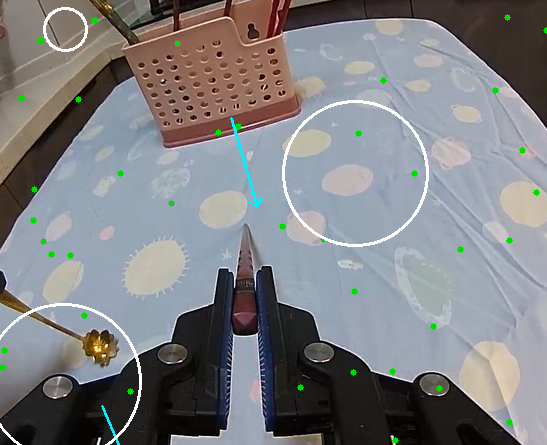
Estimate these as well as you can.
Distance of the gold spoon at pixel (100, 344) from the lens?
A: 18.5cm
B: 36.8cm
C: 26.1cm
C
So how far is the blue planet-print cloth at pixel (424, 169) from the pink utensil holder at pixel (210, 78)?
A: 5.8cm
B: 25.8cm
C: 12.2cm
B
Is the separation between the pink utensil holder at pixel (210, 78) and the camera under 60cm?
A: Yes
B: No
A
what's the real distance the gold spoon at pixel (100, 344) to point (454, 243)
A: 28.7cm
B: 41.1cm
A
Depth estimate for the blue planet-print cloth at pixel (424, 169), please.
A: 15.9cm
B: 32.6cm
B
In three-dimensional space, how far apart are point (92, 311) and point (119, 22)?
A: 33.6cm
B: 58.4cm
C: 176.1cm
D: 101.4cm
A
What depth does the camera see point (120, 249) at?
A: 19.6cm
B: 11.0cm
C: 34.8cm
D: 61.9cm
C
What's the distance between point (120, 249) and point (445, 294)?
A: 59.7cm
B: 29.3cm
B
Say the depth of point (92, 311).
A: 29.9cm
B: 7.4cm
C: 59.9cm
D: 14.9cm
A
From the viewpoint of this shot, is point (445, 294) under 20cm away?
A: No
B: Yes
A
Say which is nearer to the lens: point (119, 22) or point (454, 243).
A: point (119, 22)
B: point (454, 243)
B
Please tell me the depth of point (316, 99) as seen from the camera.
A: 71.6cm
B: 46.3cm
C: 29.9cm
B
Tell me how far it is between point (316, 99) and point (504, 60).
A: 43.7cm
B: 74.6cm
B
